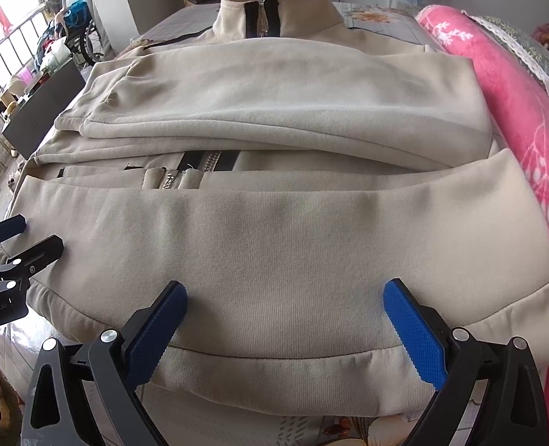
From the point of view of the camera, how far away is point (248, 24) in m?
0.217

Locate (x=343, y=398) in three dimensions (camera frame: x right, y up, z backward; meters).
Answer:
(0.029, -0.077, -0.083)

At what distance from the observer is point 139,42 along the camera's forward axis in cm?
31.6

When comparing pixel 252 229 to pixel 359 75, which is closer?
pixel 252 229

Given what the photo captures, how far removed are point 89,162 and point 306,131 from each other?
0.632 feet

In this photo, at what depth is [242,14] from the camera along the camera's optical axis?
207mm

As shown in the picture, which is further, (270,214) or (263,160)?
(263,160)

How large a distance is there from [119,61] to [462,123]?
40.1cm

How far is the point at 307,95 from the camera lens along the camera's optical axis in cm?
16.5

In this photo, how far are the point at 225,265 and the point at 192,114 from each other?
10.9 centimetres

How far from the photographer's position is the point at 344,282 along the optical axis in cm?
10.9

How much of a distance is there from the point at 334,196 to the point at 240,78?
5.43 inches

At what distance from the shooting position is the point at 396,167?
13.3 cm

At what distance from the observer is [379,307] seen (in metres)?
0.103

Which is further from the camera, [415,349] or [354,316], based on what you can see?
[354,316]

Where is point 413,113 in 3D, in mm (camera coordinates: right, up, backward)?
(87, 70, -125)

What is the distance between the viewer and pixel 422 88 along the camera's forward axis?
0.161 metres

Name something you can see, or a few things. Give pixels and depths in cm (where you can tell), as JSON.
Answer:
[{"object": "cream zip-up jacket", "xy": [300, 235], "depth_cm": 12.0}, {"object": "rolled pink blanket", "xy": [538, 135]}]
